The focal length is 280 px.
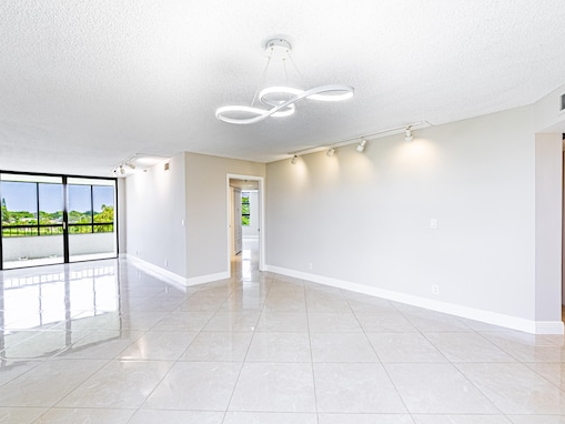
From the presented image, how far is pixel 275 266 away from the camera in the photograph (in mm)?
6348

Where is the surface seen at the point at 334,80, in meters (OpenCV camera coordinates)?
(0.47, -1.17, 2.50)

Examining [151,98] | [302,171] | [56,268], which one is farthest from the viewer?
[56,268]

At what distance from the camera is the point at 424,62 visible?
222 cm

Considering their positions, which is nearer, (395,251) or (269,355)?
(269,355)

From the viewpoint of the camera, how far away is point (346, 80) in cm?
251

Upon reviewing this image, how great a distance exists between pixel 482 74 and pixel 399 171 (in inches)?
74.0

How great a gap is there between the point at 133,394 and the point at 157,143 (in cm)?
385

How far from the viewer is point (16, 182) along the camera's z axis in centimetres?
809

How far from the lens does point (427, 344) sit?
2833mm

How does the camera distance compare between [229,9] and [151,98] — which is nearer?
[229,9]

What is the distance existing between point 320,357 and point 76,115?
3902mm

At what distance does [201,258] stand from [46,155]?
3699 millimetres

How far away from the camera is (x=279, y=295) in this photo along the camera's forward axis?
182 inches

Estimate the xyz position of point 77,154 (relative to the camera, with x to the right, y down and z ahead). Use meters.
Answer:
(-4.06, -1.13, 5.61)

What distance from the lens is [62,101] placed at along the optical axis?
2.98m

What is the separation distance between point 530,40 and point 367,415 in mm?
2810

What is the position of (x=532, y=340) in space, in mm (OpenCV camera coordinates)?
(2644, 1358, 2893)

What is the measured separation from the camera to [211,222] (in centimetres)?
571

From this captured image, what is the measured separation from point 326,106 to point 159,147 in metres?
3.29

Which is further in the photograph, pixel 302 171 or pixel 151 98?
pixel 302 171

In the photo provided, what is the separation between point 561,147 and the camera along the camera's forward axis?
3.03 meters

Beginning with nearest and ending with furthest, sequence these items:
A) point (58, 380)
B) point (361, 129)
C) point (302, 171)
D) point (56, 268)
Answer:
point (58, 380) < point (361, 129) < point (302, 171) < point (56, 268)
